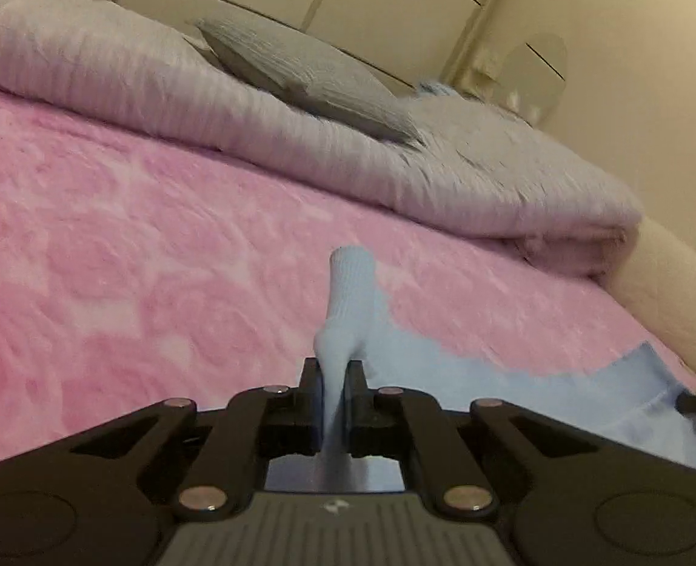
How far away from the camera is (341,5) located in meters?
1.84

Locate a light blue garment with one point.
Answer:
[527,395]

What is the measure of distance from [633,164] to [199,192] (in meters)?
1.58

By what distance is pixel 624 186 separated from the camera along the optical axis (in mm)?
1130

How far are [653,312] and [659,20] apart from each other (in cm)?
126.7

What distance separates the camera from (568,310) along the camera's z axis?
85.3 centimetres

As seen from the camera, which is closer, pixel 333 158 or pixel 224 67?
pixel 333 158

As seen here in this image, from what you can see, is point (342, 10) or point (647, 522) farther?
point (342, 10)

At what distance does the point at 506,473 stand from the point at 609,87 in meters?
1.97

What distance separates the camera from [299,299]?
1.370 feet

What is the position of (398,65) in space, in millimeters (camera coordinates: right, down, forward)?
(270, -1125, 2154)

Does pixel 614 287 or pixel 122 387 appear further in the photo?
pixel 614 287

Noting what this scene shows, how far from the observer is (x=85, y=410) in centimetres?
20.1

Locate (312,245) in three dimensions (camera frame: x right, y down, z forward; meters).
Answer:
(-0.042, -0.044, 0.529)

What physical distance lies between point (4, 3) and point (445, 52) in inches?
88.11

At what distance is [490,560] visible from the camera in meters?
0.05

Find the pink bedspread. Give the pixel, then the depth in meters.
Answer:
(42, 249), 0.281 meters

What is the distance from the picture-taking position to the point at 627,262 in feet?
3.93

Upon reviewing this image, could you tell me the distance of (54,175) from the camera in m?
0.37
